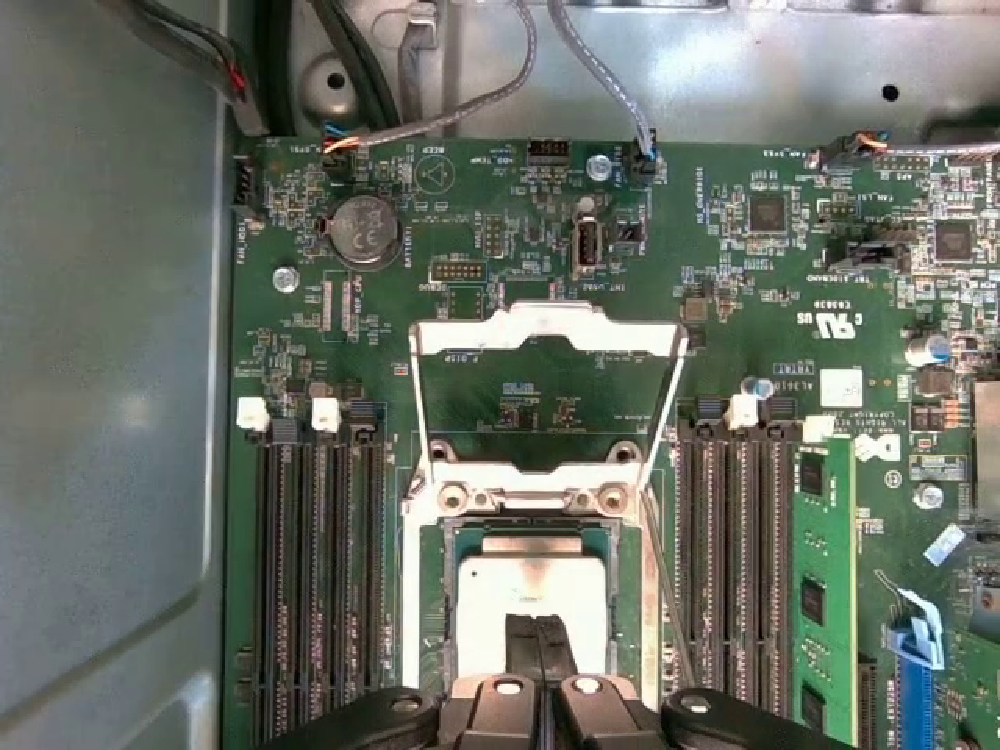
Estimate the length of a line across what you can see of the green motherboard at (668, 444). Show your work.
True size ≈ 22.7 cm
Edges: (230, 444), (988, 444)
Size in the image = 988 − 230 = 758 px
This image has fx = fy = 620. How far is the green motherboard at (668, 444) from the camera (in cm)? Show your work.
Distance from the camera = focal length × true size ÷ size in the image = 620 × 22.7 ÷ 758 = 18.6 cm
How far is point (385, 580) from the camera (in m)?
0.182
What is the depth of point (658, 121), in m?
0.205
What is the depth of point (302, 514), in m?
0.181
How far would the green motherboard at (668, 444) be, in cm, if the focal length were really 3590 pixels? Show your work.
Distance from the camera = focal length × true size ÷ size in the image = 3590 × 22.7 ÷ 758 = 107.5 cm
